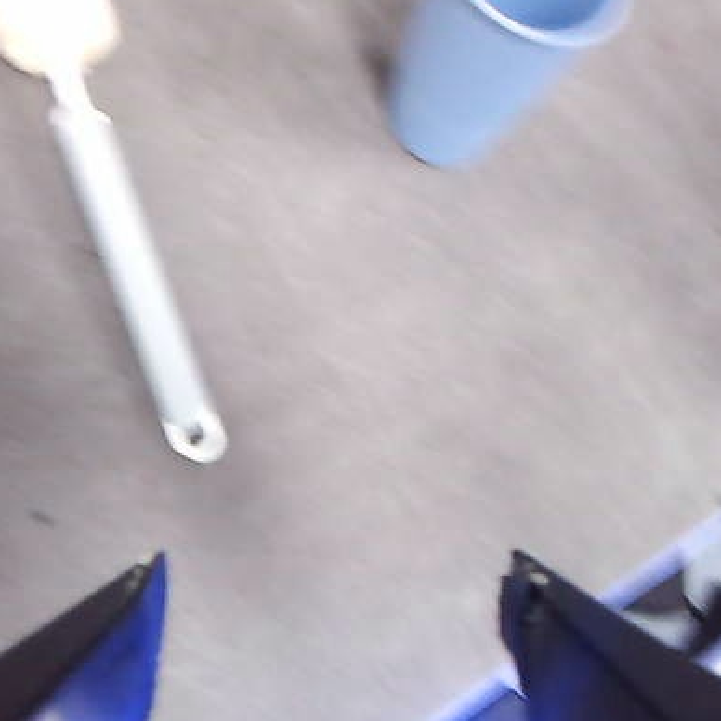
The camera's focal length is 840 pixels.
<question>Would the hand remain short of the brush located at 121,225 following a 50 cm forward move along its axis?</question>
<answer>No.</answer>
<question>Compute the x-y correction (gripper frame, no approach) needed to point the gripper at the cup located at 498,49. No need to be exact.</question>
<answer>To line the gripper up with the cup located at 498,49 in its own frame, it should move 7 cm to the right and 9 cm up.</answer>
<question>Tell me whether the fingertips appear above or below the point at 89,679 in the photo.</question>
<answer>In the photo, the fingertips are above the point at 89,679.</answer>
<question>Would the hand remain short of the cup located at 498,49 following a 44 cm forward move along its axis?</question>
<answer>No.</answer>
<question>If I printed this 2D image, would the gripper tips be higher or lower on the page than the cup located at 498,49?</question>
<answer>The gripper tips are lower in the 2D image.</answer>
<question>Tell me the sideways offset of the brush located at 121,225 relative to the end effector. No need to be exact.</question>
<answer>Laterally, the brush located at 121,225 lies away from the gripper tips by 9 cm to the left.</answer>
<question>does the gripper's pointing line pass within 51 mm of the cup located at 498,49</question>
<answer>No.</answer>
